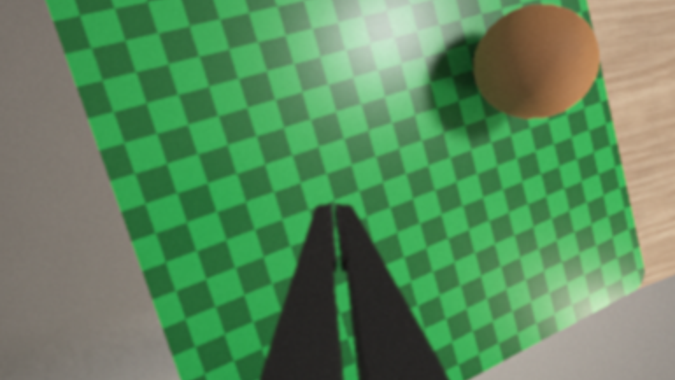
How distant is the spot at pixel x=293, y=7 from the ball at x=537, y=62? (in inches) 5.4 inches
What's the depth of the ball at x=537, y=62 in this frame? (in inches) 9.3 inches
Estimate the camera's range to the spot at pixel x=363, y=205. (in inches) 10.8 inches
what depth is the spot at pixel x=293, y=7 at
(in inches) 9.7 inches
Is the spot at pixel x=437, y=191 or the spot at pixel x=537, y=90 the nearer one? the spot at pixel x=537, y=90
In this picture, how far from the camera is the spot at pixel x=290, y=158? (in inches) 10.0 inches
Tell which is farther away: the spot at pixel x=220, y=305 or the spot at pixel x=551, y=228. the spot at pixel x=551, y=228
